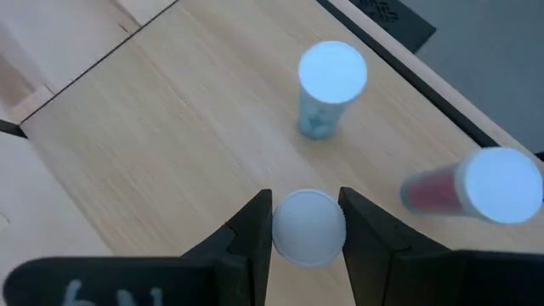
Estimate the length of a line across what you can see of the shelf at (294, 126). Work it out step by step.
Actual size ~ 27.5 cm
Edges: (23, 128), (456, 126)
Size in pixels = sqrt((456 - 23)**2 + (128 - 126)**2) = 433 px
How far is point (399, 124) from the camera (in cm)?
14.9
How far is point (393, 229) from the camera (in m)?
0.07
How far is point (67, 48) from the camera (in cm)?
21.0
